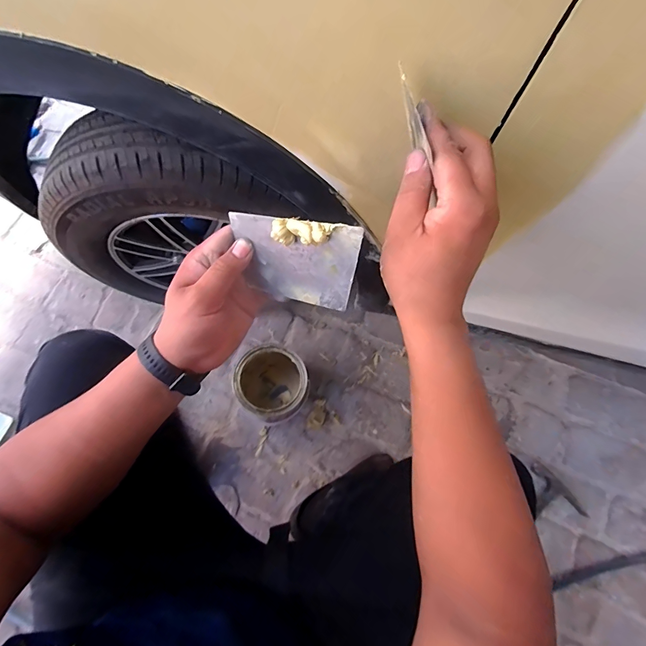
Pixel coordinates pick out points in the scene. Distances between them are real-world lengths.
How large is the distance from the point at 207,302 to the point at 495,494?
0.909ft

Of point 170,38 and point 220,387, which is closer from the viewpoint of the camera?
point 170,38

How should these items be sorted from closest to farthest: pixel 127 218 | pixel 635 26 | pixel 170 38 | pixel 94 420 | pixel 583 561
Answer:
pixel 635 26 → pixel 170 38 → pixel 94 420 → pixel 127 218 → pixel 583 561

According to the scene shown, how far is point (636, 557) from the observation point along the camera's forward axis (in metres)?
0.853

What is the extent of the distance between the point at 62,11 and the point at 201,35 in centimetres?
11.9

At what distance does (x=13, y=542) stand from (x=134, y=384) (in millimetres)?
173

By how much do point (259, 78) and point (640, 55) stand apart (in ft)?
0.915

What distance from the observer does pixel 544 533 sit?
0.874 meters

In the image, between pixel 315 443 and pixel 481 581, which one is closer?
pixel 481 581

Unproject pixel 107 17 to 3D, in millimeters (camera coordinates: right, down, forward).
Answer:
(-171, -243, 294)

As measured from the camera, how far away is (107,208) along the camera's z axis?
552 millimetres

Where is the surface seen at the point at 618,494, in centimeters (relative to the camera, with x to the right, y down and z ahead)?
(71.9, 41.8, 90.3)

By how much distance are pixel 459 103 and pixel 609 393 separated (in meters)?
0.975

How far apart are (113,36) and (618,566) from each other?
1.286 m

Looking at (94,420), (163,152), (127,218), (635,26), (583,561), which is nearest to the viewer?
(635,26)

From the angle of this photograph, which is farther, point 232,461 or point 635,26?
point 232,461

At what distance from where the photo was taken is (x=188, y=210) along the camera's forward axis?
1.810 ft

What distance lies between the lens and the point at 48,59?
341 mm

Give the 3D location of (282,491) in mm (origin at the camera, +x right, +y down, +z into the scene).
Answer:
(-94, 395, 866)

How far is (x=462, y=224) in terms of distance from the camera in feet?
0.833

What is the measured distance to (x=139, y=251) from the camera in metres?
0.712

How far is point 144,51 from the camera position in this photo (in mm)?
310

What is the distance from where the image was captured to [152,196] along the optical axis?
1.720 ft
